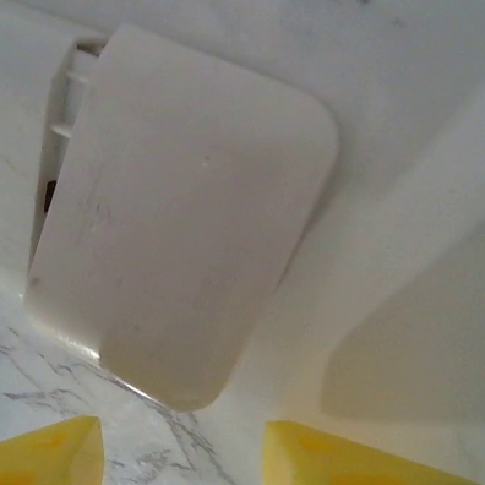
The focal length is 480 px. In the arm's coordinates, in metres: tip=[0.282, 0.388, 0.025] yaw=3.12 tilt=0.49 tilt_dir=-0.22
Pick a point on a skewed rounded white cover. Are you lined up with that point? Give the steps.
Skewed rounded white cover: at (180, 228)
Where the gripper would land: (209, 407)
Gap right in the picture ≈ 0.002 m
Gap up in the picture ≈ 0.044 m
Picture right, in the arm's axes = (cos(yaw), sin(yaw)) = (cos(3.12), sin(3.12)) = (-1.000, 0.022)
Picture up, in the arm's axes = (-sin(yaw), cos(yaw)) = (-0.022, -1.000)
Move = gap right × picture right + gap up × picture up = 0.002 × (-1.000, 0.022) + 0.044 × (-0.022, -1.000) = (-0.003, -0.044) m
New position = tip + move = (0.282, 0.388) + (-0.003, -0.044) = (0.279, 0.344) m
Length of the move = √((-0.003)² + (-0.044)²) = 0.044 m
Lined up (within 0.02 m)? 0.044 ≥ 0.02, so no
